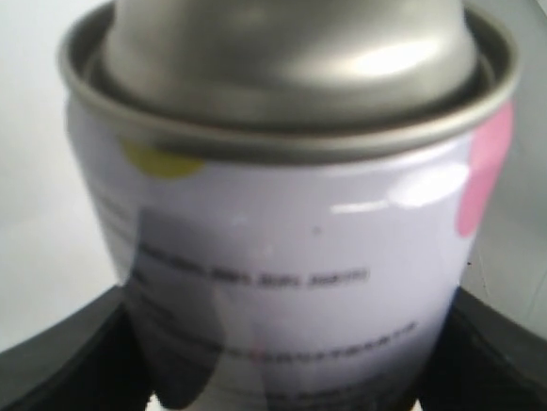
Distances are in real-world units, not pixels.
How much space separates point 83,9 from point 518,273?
2.549 feet

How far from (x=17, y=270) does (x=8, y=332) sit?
24 millimetres

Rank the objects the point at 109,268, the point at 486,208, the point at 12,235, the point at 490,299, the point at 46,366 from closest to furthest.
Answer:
the point at 46,366, the point at 12,235, the point at 109,268, the point at 486,208, the point at 490,299

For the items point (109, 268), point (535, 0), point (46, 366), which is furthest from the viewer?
point (535, 0)

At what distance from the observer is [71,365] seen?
0.077 meters

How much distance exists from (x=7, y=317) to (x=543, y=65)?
2.240ft

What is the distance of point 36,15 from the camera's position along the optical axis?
0.634 ft

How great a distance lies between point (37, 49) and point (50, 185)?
0.056 metres

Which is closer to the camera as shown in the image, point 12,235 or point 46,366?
point 46,366

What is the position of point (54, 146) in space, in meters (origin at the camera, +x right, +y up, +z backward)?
(-0.093, 0.025, -0.198)

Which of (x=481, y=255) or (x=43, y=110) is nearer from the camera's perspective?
(x=43, y=110)

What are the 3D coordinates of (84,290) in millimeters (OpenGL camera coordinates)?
(-83, -37, -207)

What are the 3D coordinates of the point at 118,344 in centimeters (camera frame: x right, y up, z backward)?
(-3.0, -2.7, -9.2)

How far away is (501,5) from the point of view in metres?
0.623

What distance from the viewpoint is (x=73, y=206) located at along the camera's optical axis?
0.204 m

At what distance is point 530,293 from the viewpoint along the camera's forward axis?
0.776m

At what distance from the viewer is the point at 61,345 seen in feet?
0.268

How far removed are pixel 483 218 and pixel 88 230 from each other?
70.9 cm

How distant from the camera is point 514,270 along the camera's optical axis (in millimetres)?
777

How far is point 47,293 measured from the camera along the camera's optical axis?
196mm

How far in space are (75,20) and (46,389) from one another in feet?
0.563

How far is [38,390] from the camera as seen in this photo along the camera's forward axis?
70 millimetres

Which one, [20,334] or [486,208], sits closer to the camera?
[20,334]
